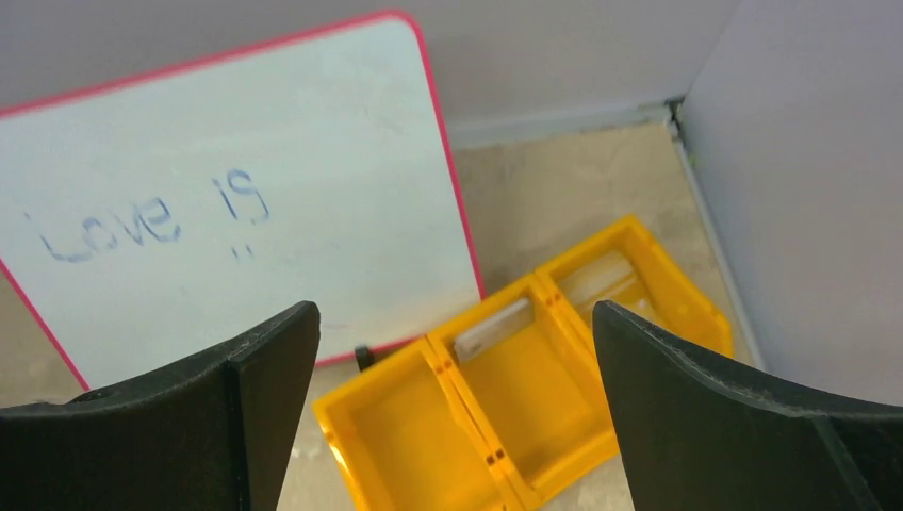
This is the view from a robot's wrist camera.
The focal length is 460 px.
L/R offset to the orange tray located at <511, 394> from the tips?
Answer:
5.5 centimetres to the right to line up with the orange tray located at <511, 394>.
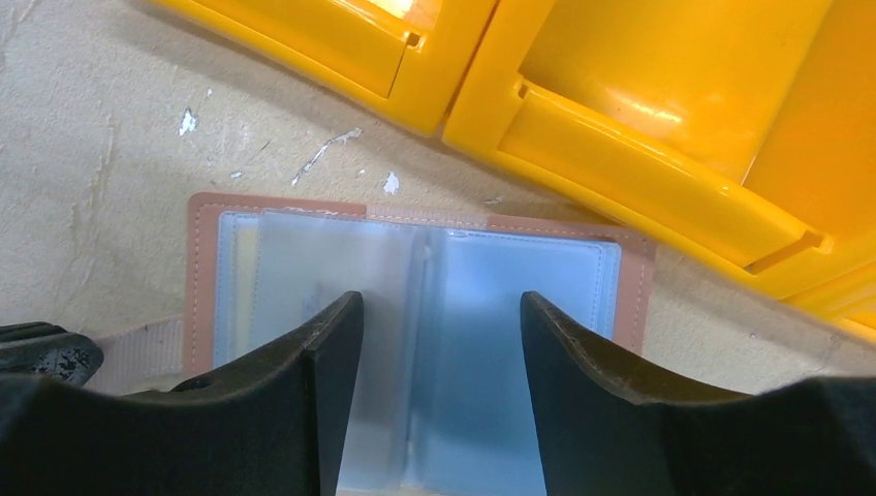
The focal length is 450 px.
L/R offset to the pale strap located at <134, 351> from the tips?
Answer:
10.9 centimetres to the left to line up with the pale strap located at <134, 351>.
